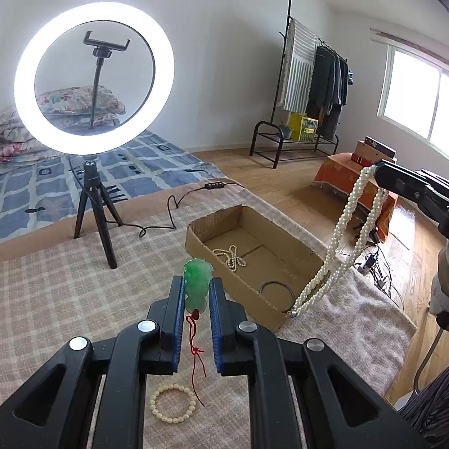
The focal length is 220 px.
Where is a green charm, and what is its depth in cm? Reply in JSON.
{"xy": [197, 273], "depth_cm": 12.0}
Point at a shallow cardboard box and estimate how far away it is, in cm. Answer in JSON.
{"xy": [271, 252], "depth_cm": 47.8}
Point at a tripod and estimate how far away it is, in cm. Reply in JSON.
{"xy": [95, 189], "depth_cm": 37.6}
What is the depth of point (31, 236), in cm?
43.8
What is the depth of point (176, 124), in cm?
170.9
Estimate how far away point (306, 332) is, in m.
0.325
